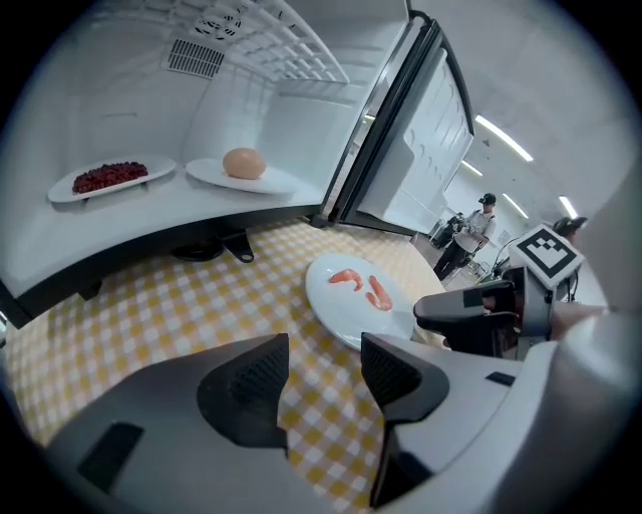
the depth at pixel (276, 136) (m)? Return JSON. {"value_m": 0.255}
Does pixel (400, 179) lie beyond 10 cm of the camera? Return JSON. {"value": true}
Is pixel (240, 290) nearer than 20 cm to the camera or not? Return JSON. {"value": true}
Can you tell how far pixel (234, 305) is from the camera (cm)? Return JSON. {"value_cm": 12.3}
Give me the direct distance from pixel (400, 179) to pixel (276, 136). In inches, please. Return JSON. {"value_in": 10.1}
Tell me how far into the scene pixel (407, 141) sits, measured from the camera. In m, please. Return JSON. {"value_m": 0.225}
